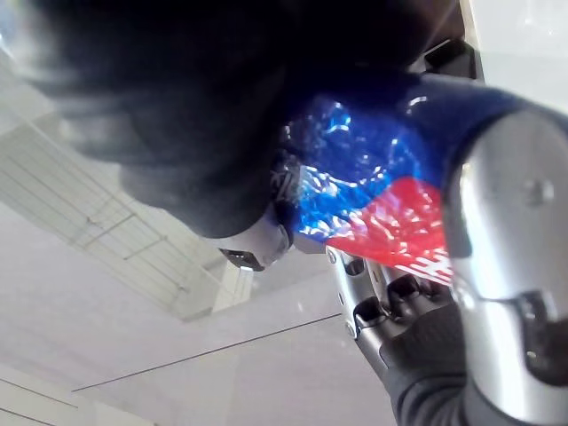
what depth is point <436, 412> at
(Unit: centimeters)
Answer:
About 10.6 cm.
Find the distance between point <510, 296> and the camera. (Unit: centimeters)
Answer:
Somewhere near 5.9 cm.
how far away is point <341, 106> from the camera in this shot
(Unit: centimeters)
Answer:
6.6 cm from the camera.
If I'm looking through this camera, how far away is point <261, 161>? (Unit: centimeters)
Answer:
6.8 cm from the camera.
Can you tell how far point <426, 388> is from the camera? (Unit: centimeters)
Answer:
Depth: 11.3 cm.
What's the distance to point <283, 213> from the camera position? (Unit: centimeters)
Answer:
The depth is 9.5 cm.
